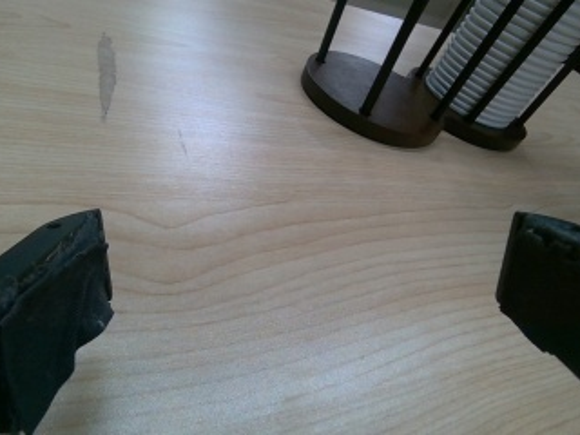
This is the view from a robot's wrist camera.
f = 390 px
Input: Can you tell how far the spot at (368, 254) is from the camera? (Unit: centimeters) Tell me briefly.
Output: From where the picture was taken, the spot at (368, 254) is about 17.8 cm away.
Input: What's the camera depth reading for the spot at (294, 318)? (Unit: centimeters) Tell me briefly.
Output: The camera is separated from the spot at (294, 318) by 14.0 cm.
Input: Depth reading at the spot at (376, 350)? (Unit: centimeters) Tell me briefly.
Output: The spot at (376, 350) lies at roughly 14.3 cm from the camera.
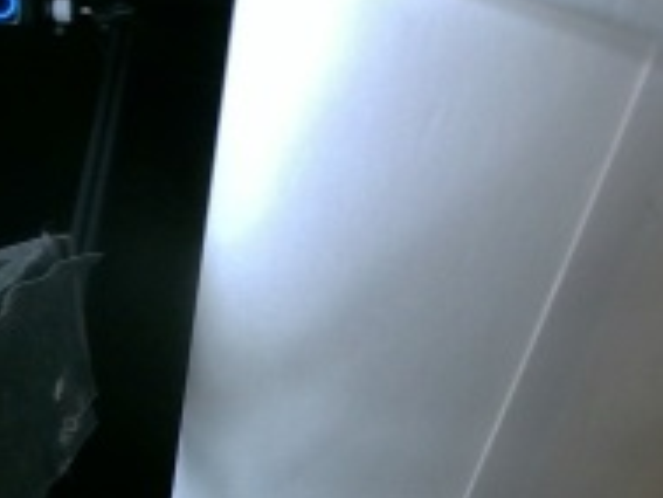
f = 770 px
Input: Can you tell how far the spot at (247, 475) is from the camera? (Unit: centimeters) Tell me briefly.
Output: From where the picture was taken, the spot at (247, 475) is about 8.7 cm away.
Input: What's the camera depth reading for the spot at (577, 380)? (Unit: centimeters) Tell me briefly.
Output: The camera is separated from the spot at (577, 380) by 6.0 cm.
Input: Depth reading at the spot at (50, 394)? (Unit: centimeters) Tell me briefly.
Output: The spot at (50, 394) lies at roughly 8.0 cm from the camera.
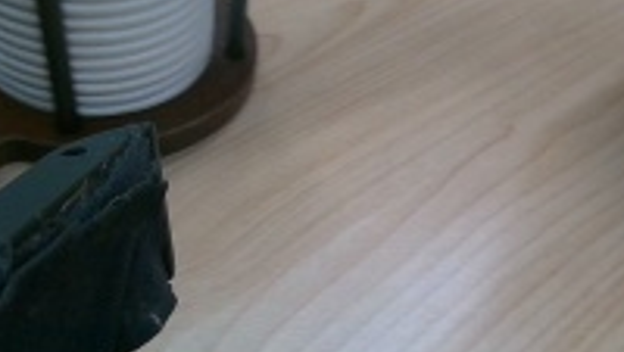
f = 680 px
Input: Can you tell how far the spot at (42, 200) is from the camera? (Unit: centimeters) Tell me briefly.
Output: From where the picture was taken, the spot at (42, 200) is about 7.2 cm away.
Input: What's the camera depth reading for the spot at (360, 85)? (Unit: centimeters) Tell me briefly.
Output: The camera is separated from the spot at (360, 85) by 27.3 cm.
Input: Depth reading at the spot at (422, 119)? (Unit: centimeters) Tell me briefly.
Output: The spot at (422, 119) lies at roughly 26.5 cm from the camera.
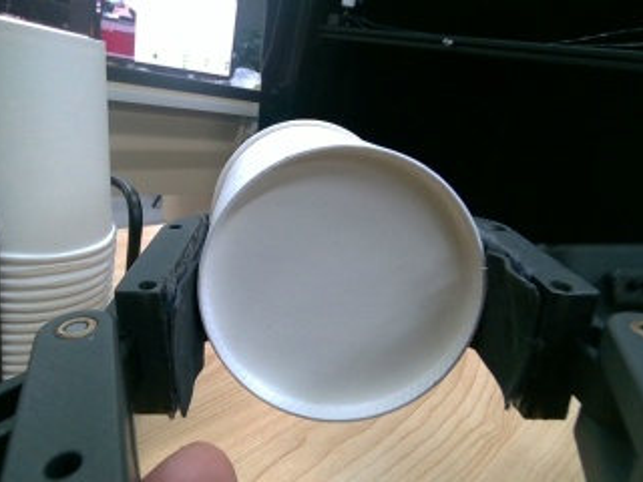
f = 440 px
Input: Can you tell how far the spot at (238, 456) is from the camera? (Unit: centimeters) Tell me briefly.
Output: From where the picture was taken, the spot at (238, 456) is about 23.8 cm away.
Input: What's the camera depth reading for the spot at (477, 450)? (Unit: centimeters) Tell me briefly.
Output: The camera is separated from the spot at (477, 450) by 29.2 cm.
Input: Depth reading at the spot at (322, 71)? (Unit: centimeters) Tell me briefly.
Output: The spot at (322, 71) lies at roughly 141.1 cm from the camera.
